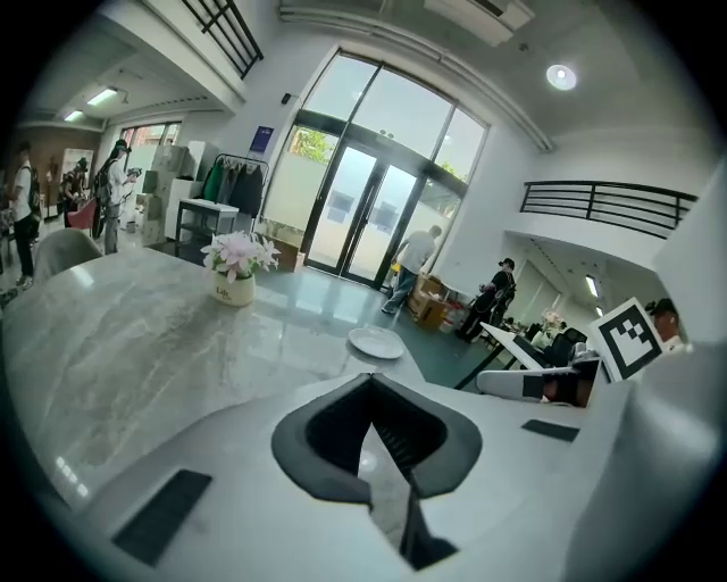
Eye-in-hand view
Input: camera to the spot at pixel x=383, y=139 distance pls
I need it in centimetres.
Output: 244 cm, roughly.
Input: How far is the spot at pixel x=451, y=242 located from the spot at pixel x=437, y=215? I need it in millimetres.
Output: Estimated: 614 mm.
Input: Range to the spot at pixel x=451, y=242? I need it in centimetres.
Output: Close to 306 cm.
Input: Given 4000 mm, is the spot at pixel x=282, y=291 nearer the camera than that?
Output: Yes
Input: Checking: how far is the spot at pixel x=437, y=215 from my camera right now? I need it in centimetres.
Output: About 311 cm.
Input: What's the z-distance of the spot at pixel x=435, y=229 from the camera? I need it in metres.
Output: 2.68 m, roughly.
